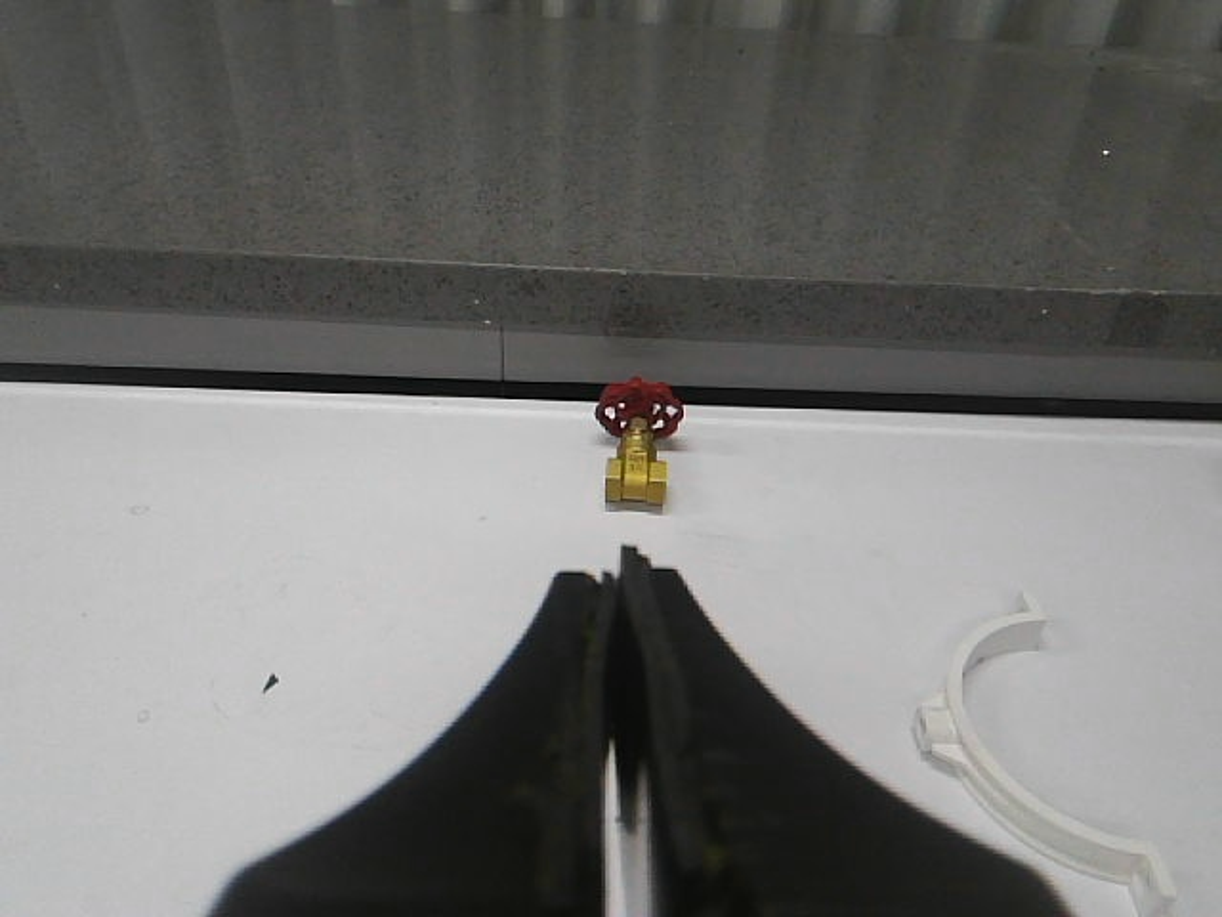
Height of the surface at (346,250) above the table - 0.096 m
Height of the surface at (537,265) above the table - 0.096 m
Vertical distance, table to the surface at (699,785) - 0.285 m
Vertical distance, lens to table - 0.349 m
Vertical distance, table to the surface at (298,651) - 0.000 m
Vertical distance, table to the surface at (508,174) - 0.094 m
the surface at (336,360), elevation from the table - 0.020 m
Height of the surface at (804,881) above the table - 0.291 m
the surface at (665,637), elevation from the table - 0.272 m
